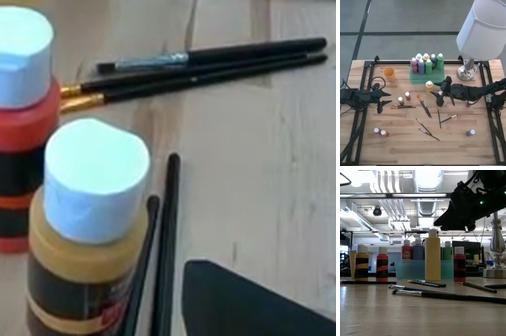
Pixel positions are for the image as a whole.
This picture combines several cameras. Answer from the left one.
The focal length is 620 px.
The z-distance from the camera to the point at (12, 221) is 23.8 cm.
The ochre bottle at (87, 250) lies at roughly 17.5 cm from the camera.
The red bottle at (6, 127) sits 20.1 cm from the camera.
Seen from the camera, the point at (148, 46) lies at a depth of 35.3 cm.
